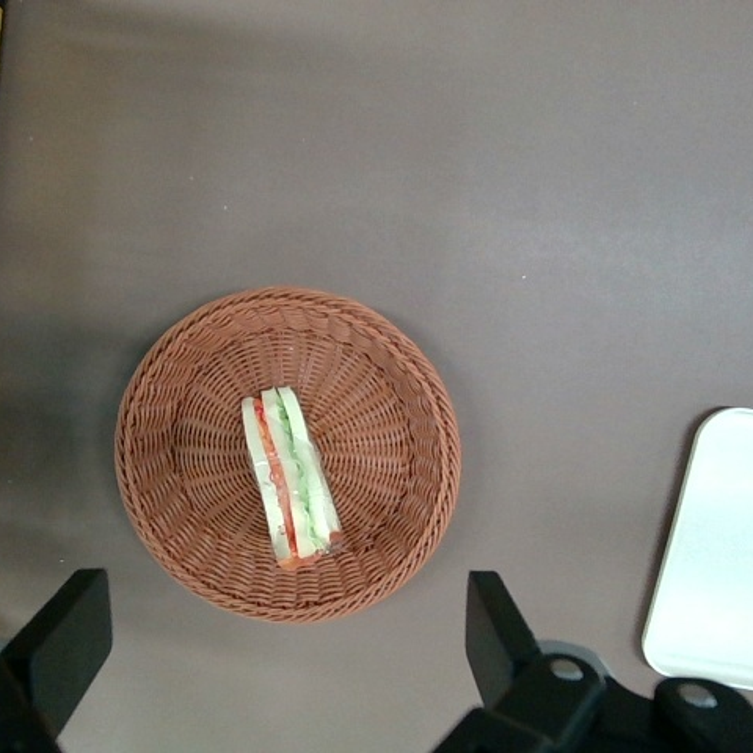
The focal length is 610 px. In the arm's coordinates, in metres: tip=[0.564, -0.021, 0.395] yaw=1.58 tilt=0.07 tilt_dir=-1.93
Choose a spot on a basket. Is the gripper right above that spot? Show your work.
Basket: pixel (377, 408)
Where the gripper would land: (350, 383)
Error right in the image ~ 0.024 m
Error up in the image ~ -0.022 m
Image right, in the arm's axes = (cos(yaw), sin(yaw)) = (cos(1.58), sin(1.58)) = (-0.009, 1.000)
Image up, in the arm's axes = (-sin(yaw), cos(yaw)) = (-1.000, -0.009)
Move = error right * image right + error up * image up = 0.024 * (-0.009, 1.000) + (-0.022) * (-1.000, -0.009) = (0.022, 0.024) m
Target = tip + move = (0.564, -0.021) + (0.022, 0.024) = (0.586, 0.003) m
Distance to move = sqrt(0.022**2 + 0.024**2) = 0.033 m
Lined up (within 0.02 m)? 0.033 >= 0.02, so no
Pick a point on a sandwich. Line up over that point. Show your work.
Sandwich: pixel (305, 526)
Where the gripper would land: (350, 383)
Error right in the image ~ -0.031 m
Error up in the image ~ -0.094 m
Image right, in the arm's axes = (cos(yaw), sin(yaw)) = (cos(1.58), sin(1.58)) = (-0.009, 1.000)
Image up, in the arm's axes = (-sin(yaw), cos(yaw)) = (-1.000, -0.009)
Move = error right * image right + error up * image up = -0.031 * (-0.009, 1.000) + (-0.094) * (-1.000, -0.009) = (0.094, -0.030) m
Target = tip + move = (0.564, -0.021) + (0.094, -0.030) = (0.658, -0.051) m
Distance to move = sqrt(0.094**2 + (-0.030)**2) = 0.099 m
Lined up already (within 0.02 m)? 0.099 >= 0.02, so no
